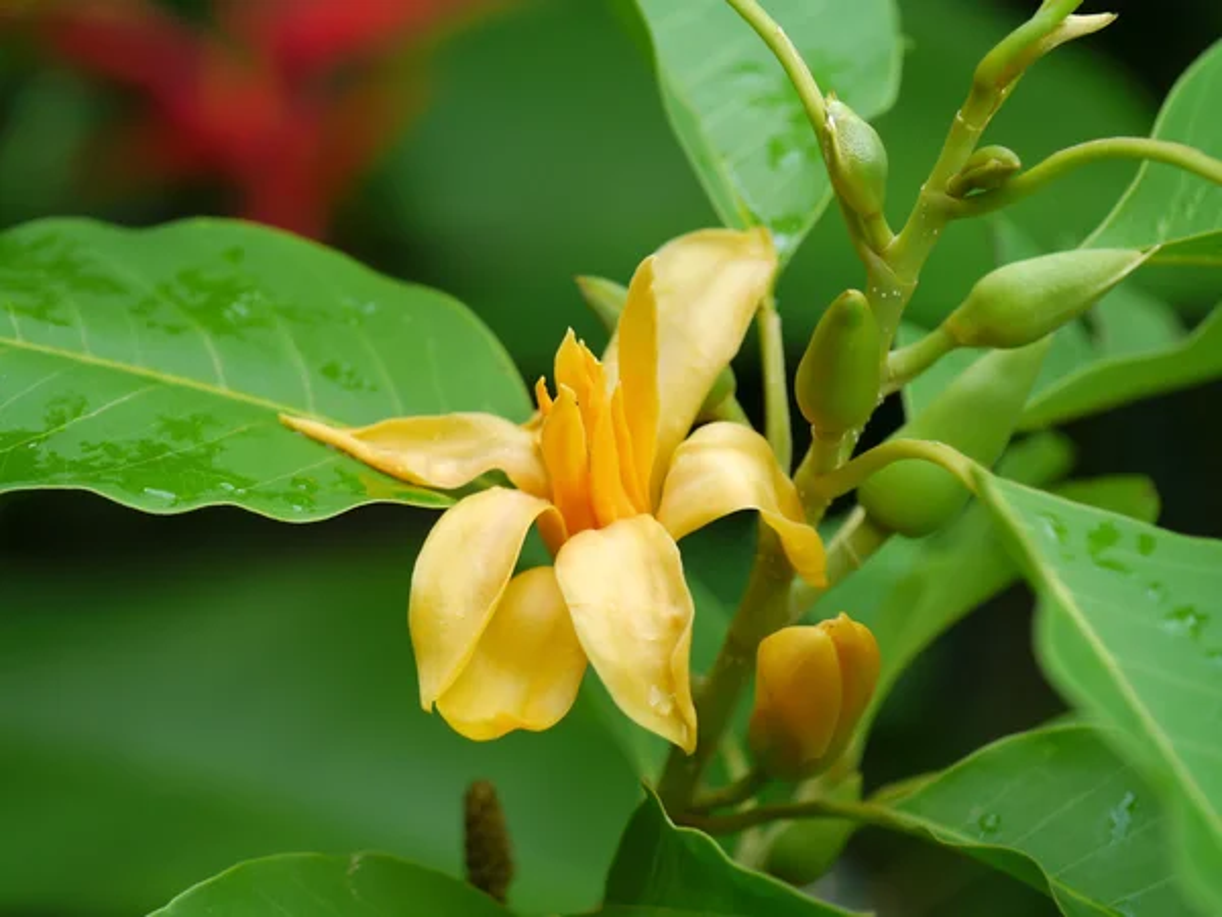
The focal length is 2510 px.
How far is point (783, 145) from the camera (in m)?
0.370
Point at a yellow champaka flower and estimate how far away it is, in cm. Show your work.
Position in the image: (591, 508)
Edge pixels: (457, 728), (762, 231)
Apparent span = √((762 − 457)² + (728 − 231)²) = 583 px
Physical span ≈ 6.9 cm
Distance = focal length × physical span ÷ apparent span = 2510 × 6.9 ÷ 583 = 29.7 cm
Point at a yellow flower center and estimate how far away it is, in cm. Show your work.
Position in the image: (589, 445)
Edge pixels: (567, 335), (607, 524)
Apparent span = √((607 − 567)² + (524 − 335)²) = 193 px
Physical span ≈ 2.3 cm
Distance = focal length × physical span ÷ apparent span = 2510 × 2.3 ÷ 193 = 29.9 cm
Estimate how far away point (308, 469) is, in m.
0.311
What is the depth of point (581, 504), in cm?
30.5
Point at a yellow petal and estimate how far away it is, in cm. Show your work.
Position in the image: (438, 449)
Edge pixels: (282, 420), (540, 459)
Apparent span = √((540 − 282)² + (459 − 420)²) = 261 px
Physical span ≈ 3.3 cm
Distance = focal length × physical span ÷ apparent span = 2510 × 3.3 ÷ 261 = 31.7 cm
